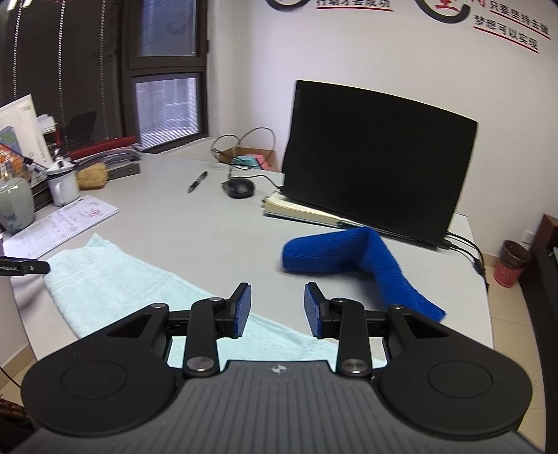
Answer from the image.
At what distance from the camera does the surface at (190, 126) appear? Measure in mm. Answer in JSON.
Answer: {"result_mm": 1761}
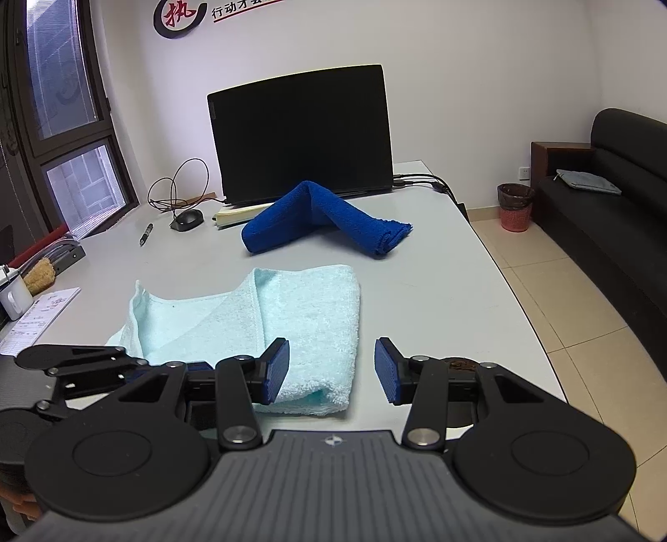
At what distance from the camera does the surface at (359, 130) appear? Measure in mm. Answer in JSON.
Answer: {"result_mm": 480}
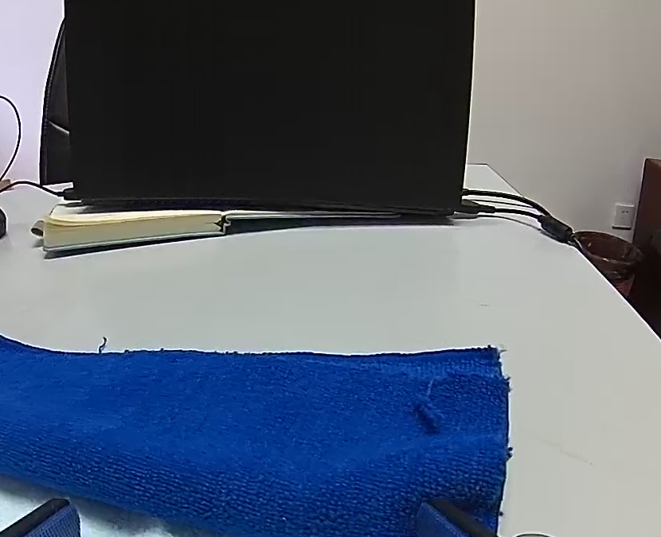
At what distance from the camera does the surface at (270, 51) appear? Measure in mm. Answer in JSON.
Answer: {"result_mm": 421}
